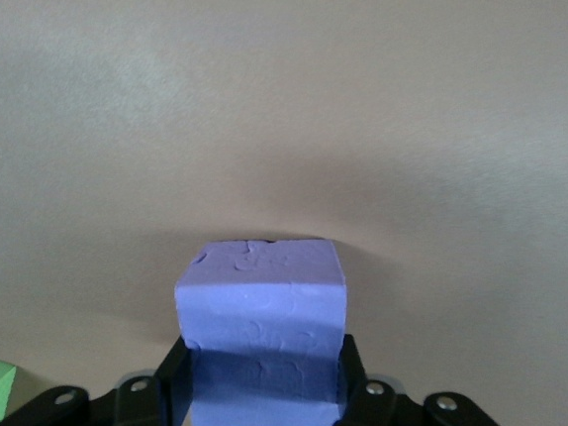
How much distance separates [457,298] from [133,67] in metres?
0.194

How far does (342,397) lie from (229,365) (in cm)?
4.2

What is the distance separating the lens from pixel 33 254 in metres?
0.191

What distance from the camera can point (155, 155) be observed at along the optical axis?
7.15 inches

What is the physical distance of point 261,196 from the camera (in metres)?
0.186

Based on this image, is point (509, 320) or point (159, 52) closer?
point (159, 52)

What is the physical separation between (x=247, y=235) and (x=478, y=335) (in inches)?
5.25

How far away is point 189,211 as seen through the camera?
0.187m

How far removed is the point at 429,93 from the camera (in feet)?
0.579

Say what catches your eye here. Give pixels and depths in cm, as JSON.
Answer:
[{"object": "purple block", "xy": [263, 318], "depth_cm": 13.6}]

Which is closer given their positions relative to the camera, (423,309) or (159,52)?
(159,52)

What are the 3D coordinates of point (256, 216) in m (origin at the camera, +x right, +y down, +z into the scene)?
(-0.013, 0.002, 0.187)

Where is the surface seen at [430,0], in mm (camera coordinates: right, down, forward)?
(65, -94, 169)

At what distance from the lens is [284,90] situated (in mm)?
176

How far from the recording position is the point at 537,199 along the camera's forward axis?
18.6cm

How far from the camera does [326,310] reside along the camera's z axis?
0.135m

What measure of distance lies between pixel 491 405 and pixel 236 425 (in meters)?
0.151

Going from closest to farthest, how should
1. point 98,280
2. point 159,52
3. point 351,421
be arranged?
point 351,421
point 159,52
point 98,280
